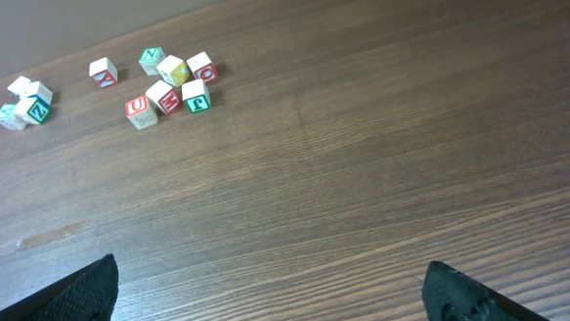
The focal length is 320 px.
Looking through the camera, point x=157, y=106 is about 43.1cm away.
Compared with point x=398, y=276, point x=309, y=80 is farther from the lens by 14.4cm.
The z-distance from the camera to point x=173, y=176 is 38.5cm.
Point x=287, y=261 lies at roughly 31.0cm from the camera.
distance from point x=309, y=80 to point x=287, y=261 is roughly 24.2cm
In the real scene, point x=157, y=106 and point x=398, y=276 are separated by 36.0cm, point to point.
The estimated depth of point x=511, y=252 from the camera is 28.5cm.
